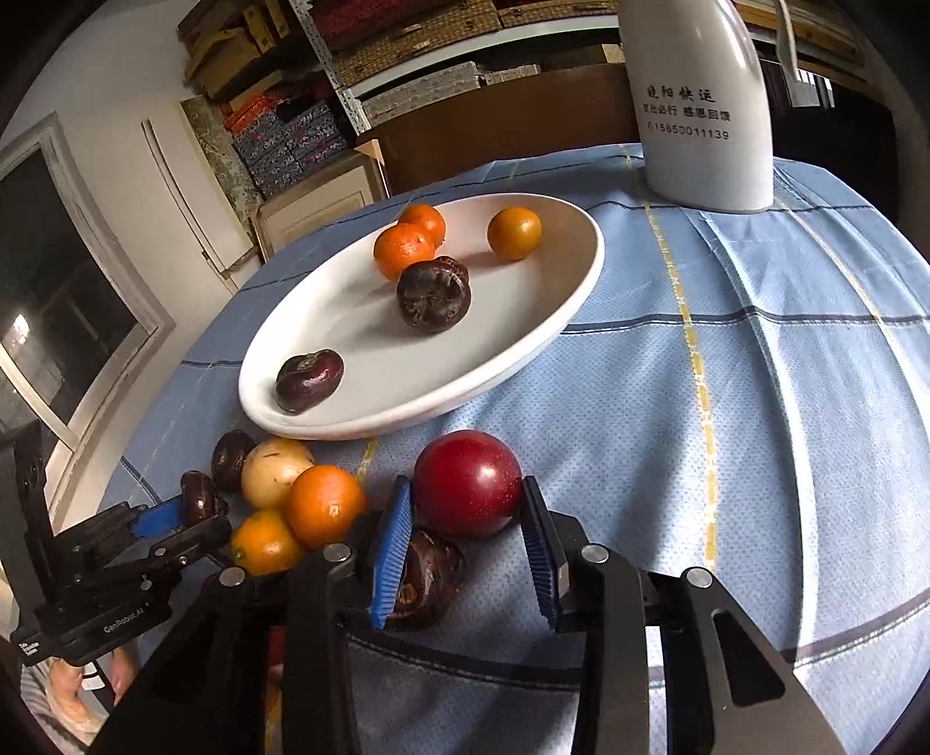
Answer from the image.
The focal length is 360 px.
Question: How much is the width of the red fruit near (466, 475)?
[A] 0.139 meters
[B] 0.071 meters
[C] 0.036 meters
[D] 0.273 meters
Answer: [C]

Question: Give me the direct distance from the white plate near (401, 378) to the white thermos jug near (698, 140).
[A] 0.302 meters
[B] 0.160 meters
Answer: [A]

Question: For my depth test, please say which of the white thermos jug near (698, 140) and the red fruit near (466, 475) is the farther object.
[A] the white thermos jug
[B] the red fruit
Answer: [A]

